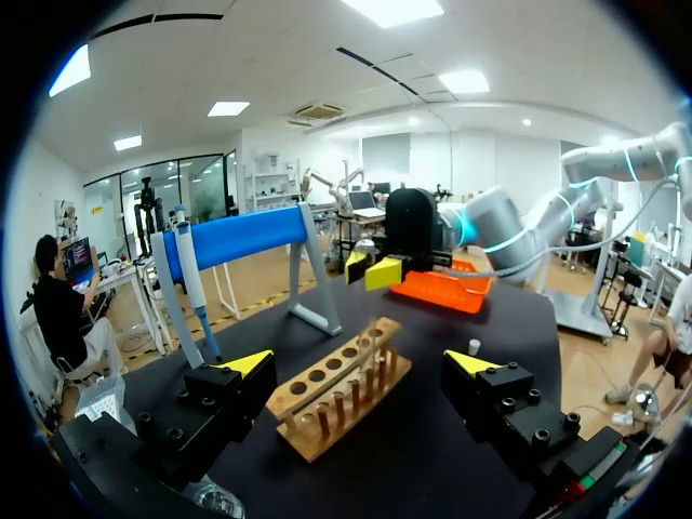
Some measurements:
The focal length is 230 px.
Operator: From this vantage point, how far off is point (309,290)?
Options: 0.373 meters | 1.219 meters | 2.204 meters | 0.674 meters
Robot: 0.674 meters
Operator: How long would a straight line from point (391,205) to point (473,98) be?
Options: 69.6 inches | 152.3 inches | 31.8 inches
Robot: 152.3 inches
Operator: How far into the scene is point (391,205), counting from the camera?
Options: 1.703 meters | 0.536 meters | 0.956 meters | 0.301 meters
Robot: 0.301 meters
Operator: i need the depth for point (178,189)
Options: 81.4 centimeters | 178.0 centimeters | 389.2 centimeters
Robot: 389.2 centimeters
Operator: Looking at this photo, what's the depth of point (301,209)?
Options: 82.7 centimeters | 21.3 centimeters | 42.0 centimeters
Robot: 42.0 centimeters
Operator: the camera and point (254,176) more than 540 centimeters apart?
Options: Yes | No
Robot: No
